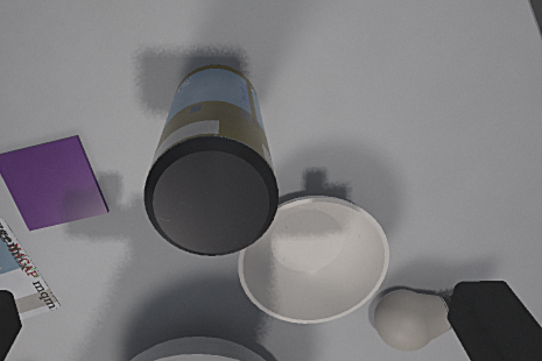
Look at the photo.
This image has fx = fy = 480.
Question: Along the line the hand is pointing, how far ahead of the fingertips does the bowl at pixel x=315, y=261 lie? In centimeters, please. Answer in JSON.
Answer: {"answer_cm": 20.8}

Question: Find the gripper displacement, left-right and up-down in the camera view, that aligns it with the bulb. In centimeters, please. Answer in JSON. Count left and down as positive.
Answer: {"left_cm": -12.5, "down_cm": 17.0}

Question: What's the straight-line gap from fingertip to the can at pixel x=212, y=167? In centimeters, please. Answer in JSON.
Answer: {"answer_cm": 8.1}

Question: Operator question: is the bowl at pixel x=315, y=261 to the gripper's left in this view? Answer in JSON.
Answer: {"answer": false}

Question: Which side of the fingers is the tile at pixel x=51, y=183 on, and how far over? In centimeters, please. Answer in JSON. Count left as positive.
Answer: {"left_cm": 12.2}

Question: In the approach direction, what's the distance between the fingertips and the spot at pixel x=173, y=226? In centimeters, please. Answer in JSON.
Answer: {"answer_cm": 8.0}

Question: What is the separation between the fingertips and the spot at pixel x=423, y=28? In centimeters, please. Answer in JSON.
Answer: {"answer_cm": 24.7}

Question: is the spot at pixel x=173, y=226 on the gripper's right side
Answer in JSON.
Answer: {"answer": false}

